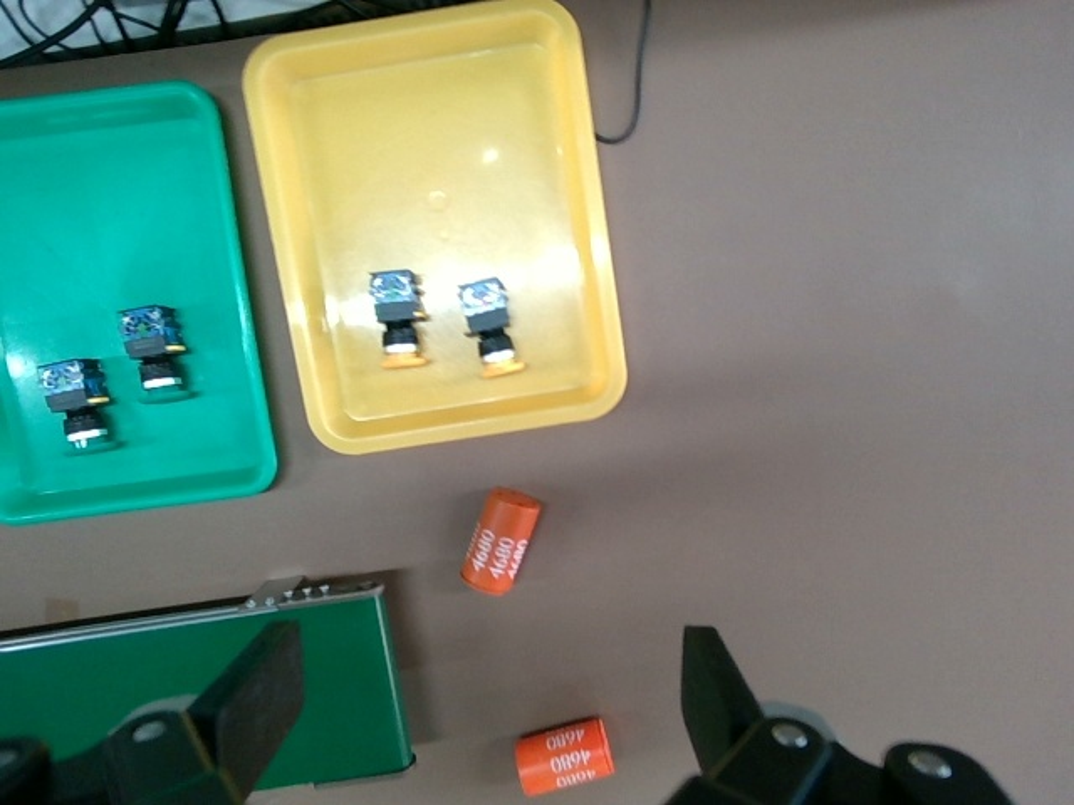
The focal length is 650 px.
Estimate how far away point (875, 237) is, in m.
0.550
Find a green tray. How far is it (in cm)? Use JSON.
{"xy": [118, 213], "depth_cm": 53.8}
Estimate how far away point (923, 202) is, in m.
0.548
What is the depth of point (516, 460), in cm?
56.7
